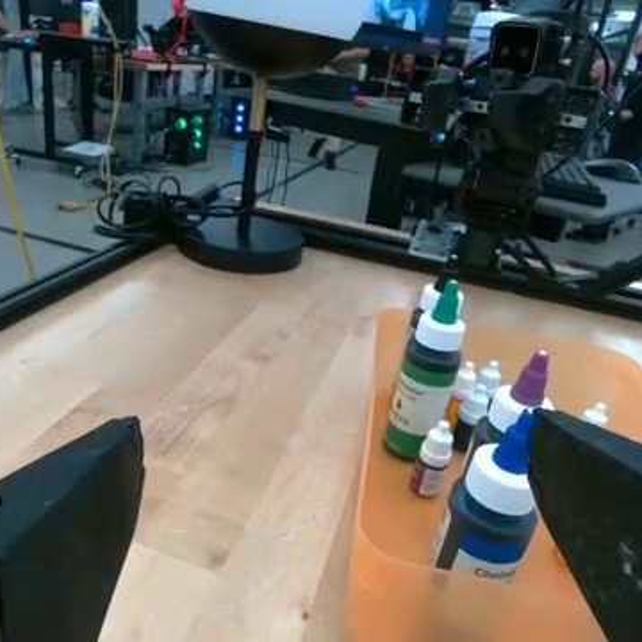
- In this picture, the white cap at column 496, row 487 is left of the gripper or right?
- right
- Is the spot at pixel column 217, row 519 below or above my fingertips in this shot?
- below
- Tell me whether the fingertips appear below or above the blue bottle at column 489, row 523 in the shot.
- above
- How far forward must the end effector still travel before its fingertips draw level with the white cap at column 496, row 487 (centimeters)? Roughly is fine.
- 9 cm
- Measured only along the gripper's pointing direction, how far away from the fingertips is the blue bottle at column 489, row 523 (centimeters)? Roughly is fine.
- 9 cm
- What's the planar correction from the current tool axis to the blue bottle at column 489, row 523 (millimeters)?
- 73 mm to the right / 95 mm down
